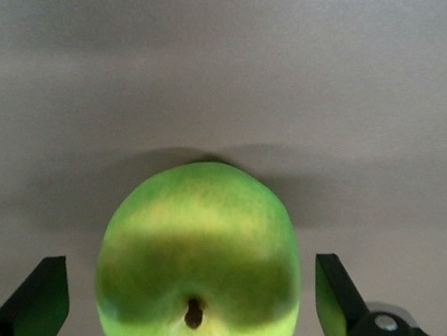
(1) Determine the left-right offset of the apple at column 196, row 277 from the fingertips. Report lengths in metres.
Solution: Right by 0.003 metres.
